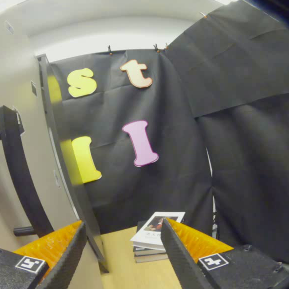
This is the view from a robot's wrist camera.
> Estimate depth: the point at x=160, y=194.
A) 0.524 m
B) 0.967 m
B
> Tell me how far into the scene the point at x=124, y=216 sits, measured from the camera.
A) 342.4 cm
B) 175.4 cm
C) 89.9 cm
C
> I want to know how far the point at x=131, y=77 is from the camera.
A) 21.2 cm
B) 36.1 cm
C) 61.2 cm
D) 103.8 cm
D
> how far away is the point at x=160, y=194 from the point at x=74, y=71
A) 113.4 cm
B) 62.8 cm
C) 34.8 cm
A
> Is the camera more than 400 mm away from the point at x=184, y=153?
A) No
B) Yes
B
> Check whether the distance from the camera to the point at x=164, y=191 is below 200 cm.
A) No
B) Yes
B
